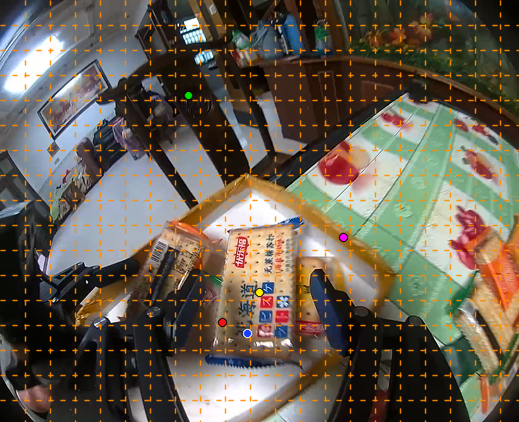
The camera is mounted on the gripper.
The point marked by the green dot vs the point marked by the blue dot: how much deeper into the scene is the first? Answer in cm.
34.6 cm
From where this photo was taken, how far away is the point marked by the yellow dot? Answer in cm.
13.3 cm
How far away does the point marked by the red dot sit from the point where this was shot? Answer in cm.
12.7 cm
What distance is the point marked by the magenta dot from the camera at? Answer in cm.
14.2 cm
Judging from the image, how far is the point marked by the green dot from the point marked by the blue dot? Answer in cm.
58.1 cm
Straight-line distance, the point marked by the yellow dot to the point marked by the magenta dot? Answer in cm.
7.5 cm
